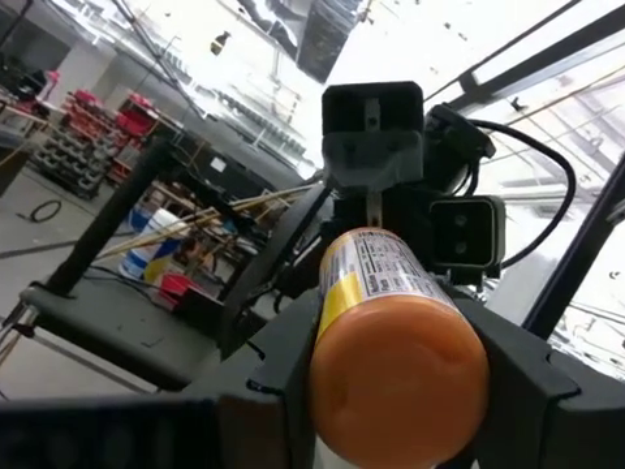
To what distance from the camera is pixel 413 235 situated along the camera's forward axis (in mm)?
271

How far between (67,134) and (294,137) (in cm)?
247.2

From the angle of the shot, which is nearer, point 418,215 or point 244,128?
point 418,215

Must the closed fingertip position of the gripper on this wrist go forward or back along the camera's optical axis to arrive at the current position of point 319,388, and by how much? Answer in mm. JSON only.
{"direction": "back", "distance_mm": 48}

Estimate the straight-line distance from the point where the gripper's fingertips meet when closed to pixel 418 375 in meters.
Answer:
0.035

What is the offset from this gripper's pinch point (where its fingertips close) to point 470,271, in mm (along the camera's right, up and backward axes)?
(82, -4, -156)

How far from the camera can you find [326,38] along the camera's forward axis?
4.459m

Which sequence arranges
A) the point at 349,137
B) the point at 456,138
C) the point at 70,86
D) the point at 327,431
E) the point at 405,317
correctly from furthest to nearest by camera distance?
the point at 70,86
the point at 456,138
the point at 349,137
the point at 405,317
the point at 327,431

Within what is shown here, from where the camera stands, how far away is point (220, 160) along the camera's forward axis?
4.964 meters

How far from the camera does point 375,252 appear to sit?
111 mm

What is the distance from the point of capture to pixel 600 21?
206.1 centimetres

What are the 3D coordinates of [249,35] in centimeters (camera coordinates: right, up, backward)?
(-72.5, 231.8, -501.3)

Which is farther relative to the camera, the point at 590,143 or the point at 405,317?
the point at 590,143

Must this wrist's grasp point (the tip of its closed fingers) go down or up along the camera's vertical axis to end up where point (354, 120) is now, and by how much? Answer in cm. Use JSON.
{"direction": "up", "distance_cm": 9.0}

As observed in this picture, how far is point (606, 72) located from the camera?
2545 mm

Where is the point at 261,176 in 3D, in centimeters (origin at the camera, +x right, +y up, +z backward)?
(-58.5, 67.4, -500.1)

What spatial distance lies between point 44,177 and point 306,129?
9.691ft

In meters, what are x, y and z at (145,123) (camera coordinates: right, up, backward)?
(-1.892, 1.269, -5.000)

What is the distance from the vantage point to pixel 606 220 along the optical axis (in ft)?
1.858

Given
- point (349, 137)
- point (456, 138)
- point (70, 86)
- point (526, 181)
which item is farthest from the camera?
point (70, 86)

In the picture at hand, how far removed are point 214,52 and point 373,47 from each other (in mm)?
1927

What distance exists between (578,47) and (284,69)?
3.476m

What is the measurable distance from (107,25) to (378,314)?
5.787 metres

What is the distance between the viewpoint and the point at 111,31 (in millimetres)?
4873

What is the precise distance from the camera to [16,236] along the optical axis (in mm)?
3533

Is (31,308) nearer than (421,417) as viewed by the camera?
No
